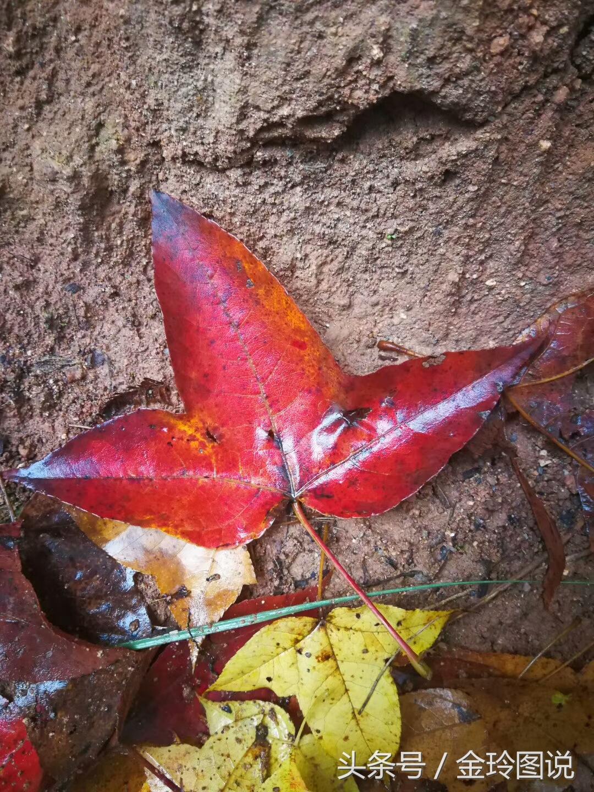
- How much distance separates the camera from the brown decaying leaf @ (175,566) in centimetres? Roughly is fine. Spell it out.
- Thirteen centimetres.
